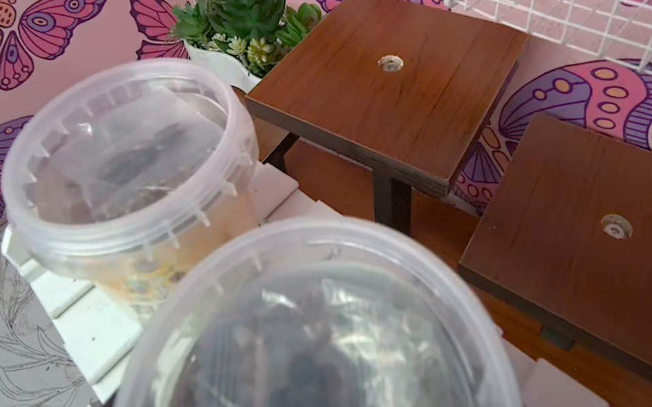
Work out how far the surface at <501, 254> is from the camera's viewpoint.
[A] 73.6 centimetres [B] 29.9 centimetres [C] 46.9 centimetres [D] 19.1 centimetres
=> [B] 29.9 centimetres
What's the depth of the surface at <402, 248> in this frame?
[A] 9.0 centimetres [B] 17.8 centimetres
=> [A] 9.0 centimetres
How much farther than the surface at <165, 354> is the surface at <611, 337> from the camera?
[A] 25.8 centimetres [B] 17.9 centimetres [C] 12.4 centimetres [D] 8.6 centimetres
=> [B] 17.9 centimetres
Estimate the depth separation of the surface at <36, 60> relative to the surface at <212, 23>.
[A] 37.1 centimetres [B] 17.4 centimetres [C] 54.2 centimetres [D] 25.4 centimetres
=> [B] 17.4 centimetres
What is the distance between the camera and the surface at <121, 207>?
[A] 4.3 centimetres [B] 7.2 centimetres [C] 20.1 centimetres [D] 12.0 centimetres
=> [D] 12.0 centimetres
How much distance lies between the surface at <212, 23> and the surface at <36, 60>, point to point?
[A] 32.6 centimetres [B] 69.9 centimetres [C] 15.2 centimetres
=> [A] 32.6 centimetres
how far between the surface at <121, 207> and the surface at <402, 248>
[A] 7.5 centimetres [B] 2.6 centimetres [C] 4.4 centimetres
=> [A] 7.5 centimetres
